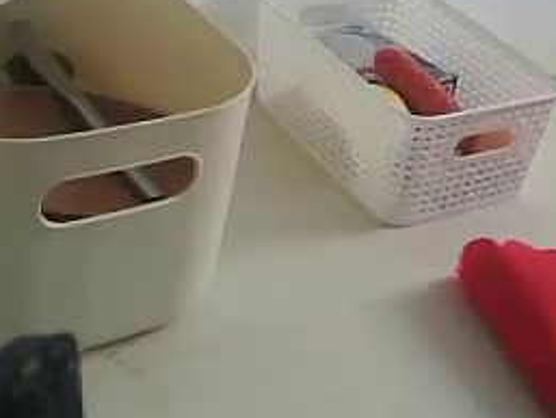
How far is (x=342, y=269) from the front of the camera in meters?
0.659

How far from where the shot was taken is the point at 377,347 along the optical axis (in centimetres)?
60.2

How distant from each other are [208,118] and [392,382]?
0.179 metres

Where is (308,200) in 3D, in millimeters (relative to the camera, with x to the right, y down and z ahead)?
(20, -6, 718)

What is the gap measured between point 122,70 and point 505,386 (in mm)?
306

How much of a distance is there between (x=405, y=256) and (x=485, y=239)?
53 millimetres

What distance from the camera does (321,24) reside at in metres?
0.839

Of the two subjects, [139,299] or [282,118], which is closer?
[139,299]

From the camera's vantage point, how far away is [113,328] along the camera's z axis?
57.1 centimetres

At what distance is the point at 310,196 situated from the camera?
724 mm

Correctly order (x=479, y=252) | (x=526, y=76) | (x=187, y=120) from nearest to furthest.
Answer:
(x=187, y=120)
(x=479, y=252)
(x=526, y=76)

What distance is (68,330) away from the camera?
553 millimetres

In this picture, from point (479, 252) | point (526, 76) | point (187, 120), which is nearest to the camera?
point (187, 120)

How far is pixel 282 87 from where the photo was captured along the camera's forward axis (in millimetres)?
782

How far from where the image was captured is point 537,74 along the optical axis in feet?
2.420

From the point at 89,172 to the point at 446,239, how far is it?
28.5 centimetres

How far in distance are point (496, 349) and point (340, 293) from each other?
0.320 feet

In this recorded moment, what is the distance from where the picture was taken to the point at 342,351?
1.960 ft

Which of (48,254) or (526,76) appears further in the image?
(526,76)

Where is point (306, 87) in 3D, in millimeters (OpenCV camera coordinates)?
(20, -86, 754)

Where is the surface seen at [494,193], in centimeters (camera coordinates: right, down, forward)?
(15.1, -1.0, 73.7)

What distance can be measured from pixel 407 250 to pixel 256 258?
0.099 meters

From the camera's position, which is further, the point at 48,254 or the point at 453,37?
the point at 453,37
